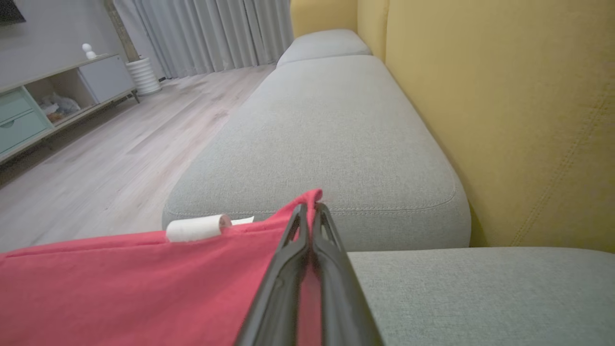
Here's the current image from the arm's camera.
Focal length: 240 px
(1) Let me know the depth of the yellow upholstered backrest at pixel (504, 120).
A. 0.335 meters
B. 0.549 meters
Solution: A.
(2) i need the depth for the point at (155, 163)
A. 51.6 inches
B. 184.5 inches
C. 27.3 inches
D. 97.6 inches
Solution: A.
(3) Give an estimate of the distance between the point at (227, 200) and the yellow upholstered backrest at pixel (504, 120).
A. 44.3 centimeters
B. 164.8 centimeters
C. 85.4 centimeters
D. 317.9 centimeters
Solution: A.
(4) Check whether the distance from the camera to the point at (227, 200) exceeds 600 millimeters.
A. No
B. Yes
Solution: A.
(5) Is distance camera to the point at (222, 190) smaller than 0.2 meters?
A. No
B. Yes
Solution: A.
